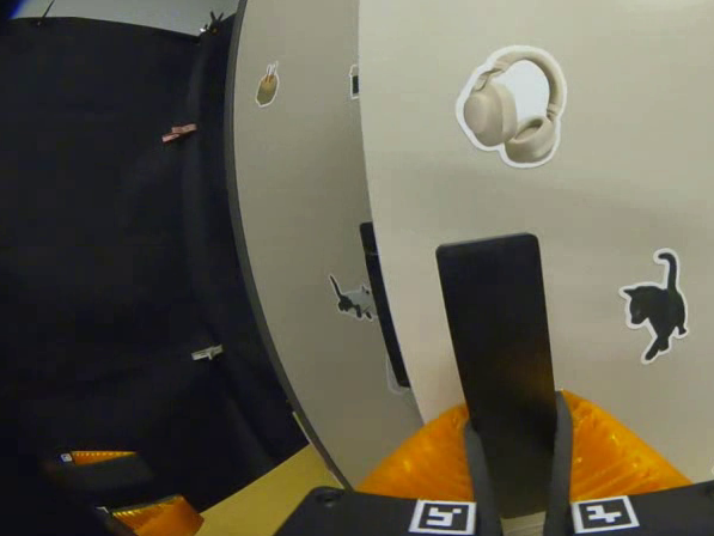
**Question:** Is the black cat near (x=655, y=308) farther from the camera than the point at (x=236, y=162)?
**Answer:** no

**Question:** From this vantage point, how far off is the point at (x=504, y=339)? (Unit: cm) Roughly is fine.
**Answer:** 11 cm

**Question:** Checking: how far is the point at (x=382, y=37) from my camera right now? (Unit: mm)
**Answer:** 124 mm

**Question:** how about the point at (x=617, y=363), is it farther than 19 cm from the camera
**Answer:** no

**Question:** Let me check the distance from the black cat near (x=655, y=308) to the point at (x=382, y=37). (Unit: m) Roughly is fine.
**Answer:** 0.16 m

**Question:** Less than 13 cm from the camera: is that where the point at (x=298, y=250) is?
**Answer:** no

